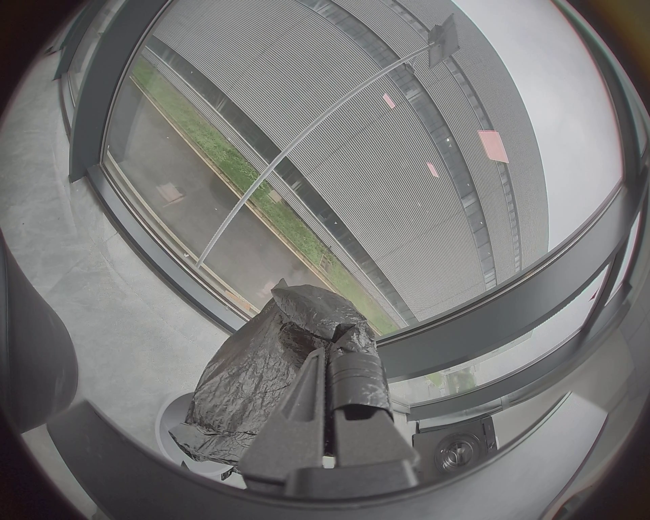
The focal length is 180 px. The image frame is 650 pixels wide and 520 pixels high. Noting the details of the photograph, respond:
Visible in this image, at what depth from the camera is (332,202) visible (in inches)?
16.86

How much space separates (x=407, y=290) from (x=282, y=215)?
45.7 centimetres

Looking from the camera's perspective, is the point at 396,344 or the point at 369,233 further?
the point at 396,344

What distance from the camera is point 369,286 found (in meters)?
0.532

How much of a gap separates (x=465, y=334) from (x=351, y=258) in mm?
456

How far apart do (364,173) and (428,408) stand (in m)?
2.058

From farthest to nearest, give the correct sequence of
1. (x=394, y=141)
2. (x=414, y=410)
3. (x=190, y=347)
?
(x=414, y=410), (x=190, y=347), (x=394, y=141)

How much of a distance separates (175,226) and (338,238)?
538mm

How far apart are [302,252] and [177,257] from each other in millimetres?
503

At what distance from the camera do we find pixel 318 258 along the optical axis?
19.46 inches

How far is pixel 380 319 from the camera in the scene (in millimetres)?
604

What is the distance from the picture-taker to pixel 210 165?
404 millimetres

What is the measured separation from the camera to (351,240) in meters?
0.480

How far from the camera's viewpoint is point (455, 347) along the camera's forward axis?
451mm

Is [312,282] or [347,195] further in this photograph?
[312,282]

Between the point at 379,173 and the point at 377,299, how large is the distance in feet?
1.247

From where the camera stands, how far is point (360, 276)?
0.517 metres

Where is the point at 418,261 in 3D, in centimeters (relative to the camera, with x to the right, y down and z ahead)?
(29.9, 0.2, 53.0)

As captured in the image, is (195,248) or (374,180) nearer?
(374,180)

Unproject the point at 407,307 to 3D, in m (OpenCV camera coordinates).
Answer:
(0.284, 0.159, 0.569)

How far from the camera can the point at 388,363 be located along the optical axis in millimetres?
585

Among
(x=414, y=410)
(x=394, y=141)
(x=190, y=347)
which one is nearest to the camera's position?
(x=394, y=141)

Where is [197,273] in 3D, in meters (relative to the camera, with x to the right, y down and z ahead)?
(-0.490, 0.047, 0.584)
